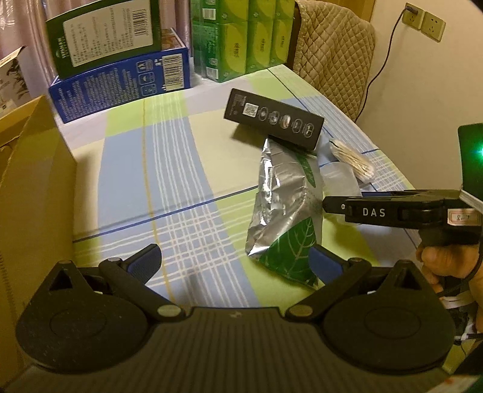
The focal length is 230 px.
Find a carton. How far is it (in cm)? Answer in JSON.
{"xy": [259, 29], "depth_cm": 39.8}
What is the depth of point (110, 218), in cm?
23.8
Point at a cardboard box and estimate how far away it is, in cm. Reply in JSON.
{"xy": [158, 73], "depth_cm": 36.1}
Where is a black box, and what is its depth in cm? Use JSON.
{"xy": [286, 121], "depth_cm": 26.5}
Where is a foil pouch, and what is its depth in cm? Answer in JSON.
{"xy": [286, 225], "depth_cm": 19.9}
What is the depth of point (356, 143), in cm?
34.8
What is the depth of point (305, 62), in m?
0.588
